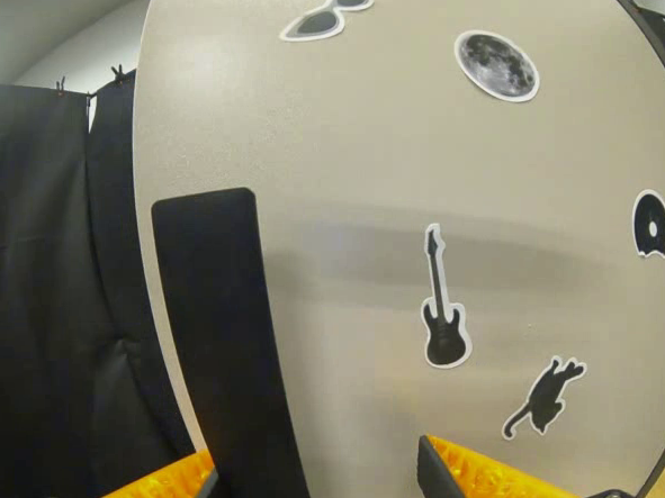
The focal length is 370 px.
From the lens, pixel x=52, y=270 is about 866 millimeters away.
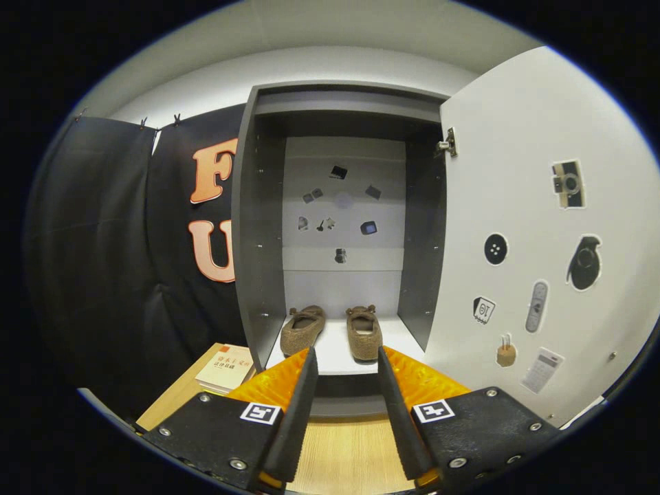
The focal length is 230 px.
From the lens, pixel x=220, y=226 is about 799 millimeters away.
